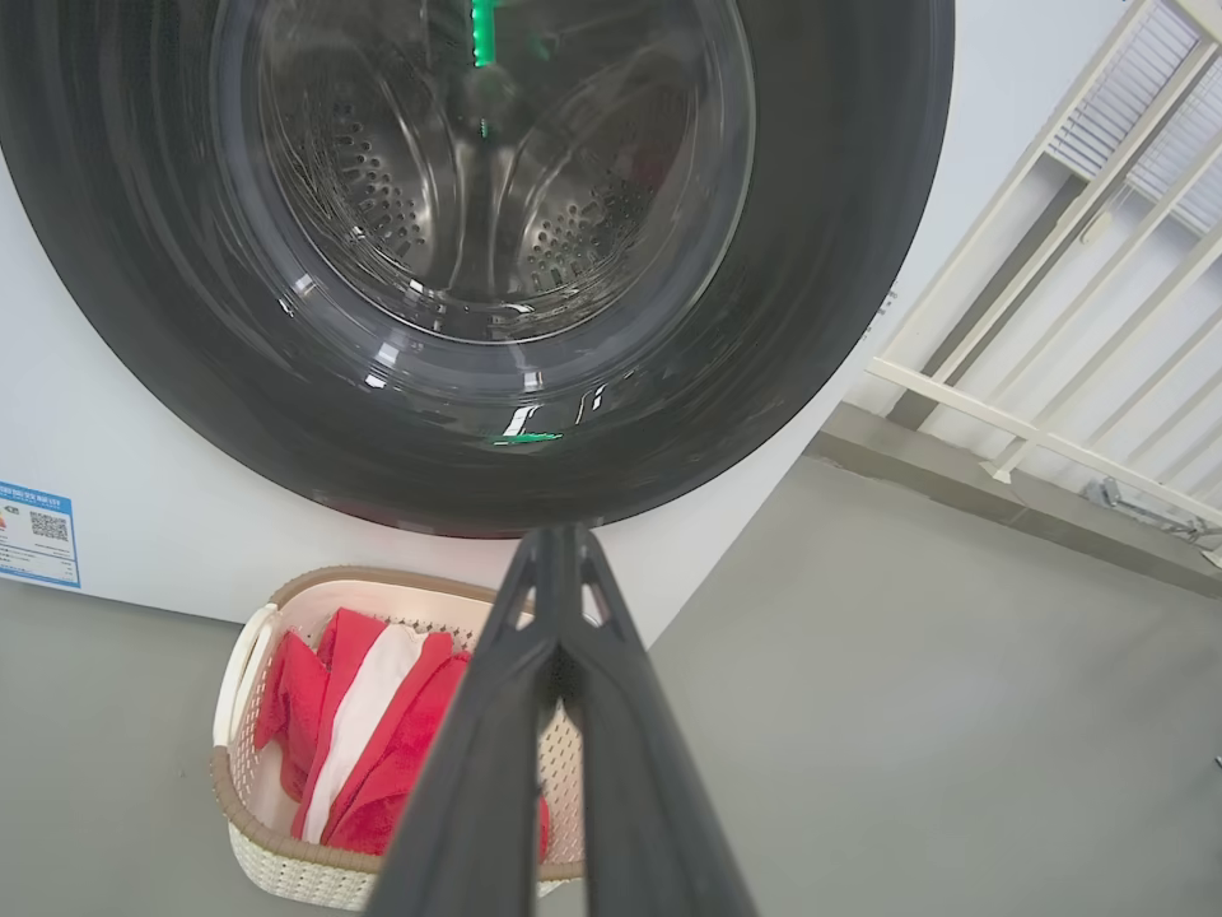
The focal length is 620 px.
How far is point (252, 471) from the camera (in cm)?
45.1
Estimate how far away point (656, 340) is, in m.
0.41
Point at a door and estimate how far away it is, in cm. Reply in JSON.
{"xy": [838, 256], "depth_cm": 35.6}
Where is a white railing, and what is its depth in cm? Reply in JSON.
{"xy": [1138, 320], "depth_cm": 133.6}
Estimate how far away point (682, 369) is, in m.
0.41
